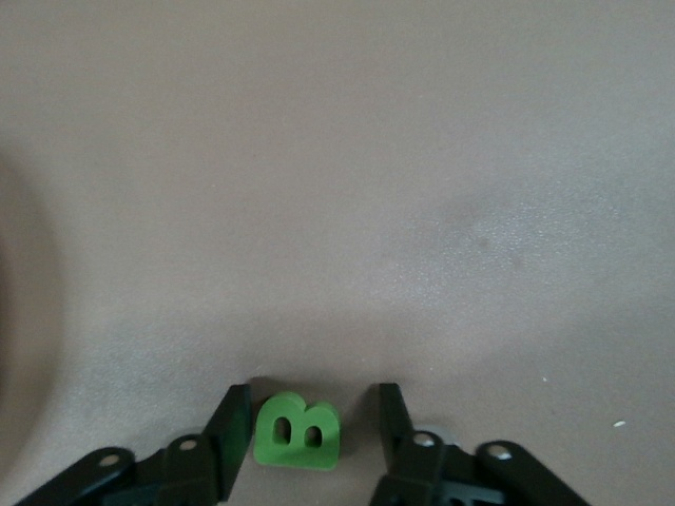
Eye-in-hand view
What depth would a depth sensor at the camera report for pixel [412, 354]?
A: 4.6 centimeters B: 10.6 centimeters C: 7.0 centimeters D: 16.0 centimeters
D

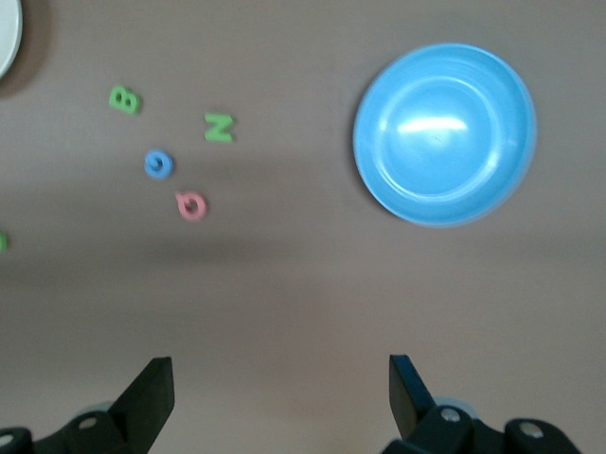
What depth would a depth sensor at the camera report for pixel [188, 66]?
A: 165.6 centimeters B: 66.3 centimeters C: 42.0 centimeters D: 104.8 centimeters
C

